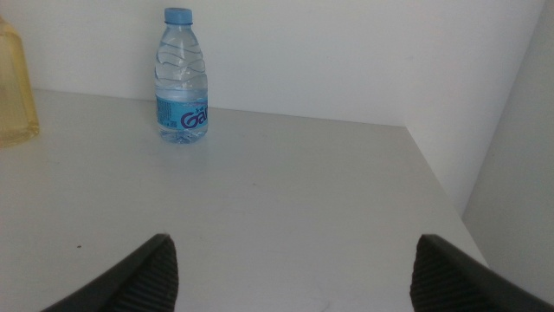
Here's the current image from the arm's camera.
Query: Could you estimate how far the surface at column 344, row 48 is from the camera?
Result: 596mm or so.
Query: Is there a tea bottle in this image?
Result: yes
